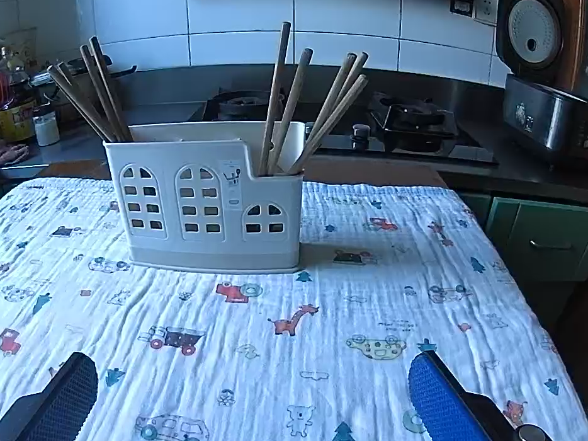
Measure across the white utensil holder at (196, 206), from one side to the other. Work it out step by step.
Real size ≈ 15.5 cm
Edge pixels: (203, 122), (205, 271)
Size in the image = sqrt((205 - 203)^2 + (271 - 122)^2) = 149 px
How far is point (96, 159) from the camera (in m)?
0.744
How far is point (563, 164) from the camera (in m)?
0.697
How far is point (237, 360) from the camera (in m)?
0.300
